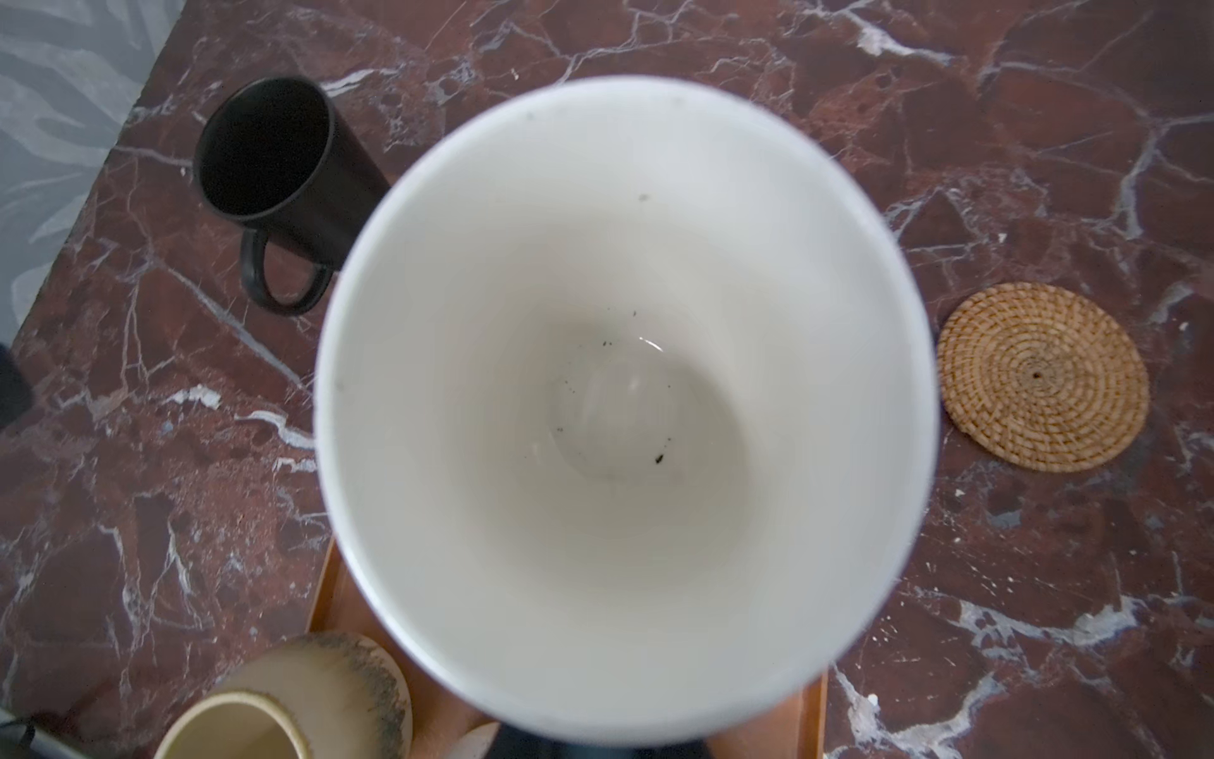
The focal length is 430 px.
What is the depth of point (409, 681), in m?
0.269
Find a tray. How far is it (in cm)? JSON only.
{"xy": [781, 734], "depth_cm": 23.3}
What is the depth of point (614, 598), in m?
0.077
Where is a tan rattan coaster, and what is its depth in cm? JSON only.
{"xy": [1043, 372], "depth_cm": 25.1}
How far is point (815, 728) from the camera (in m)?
0.223
